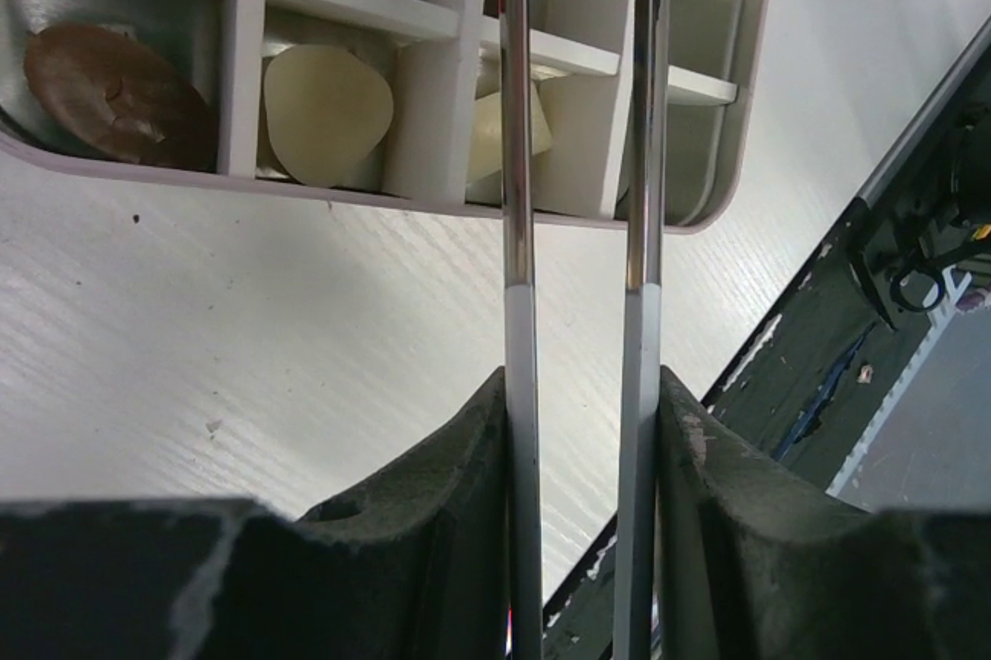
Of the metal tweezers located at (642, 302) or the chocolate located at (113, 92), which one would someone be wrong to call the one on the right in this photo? the chocolate
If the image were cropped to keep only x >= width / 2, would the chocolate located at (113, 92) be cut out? yes
